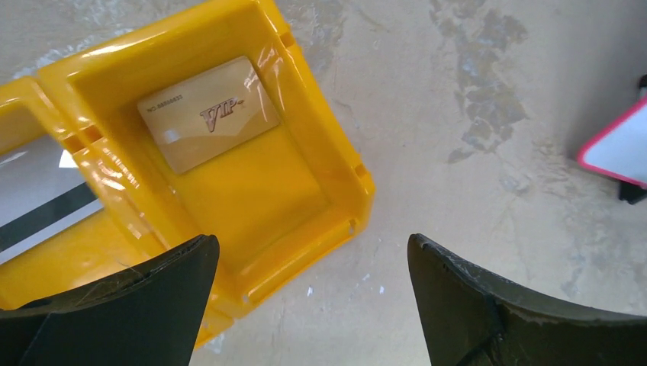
If one arm comes in from the left edge of the photo and another from the right, which arm is farther from the tan-gold credit card @ (210, 113), left or right? Right.
Does nudging the silver-grey card @ (30, 177) on its right side, as the camera sees it, move it closer or farther, relative to the tan-gold credit card @ (210, 113)? Farther.
Scanning the photo from top to bottom, which of the silver-grey card @ (30, 177) or the tan-gold credit card @ (210, 113) would you reach last? The silver-grey card.
Compared with the silver-grey card @ (30, 177), does the tan-gold credit card @ (210, 113) have more room between it and the photo's top edge? No.
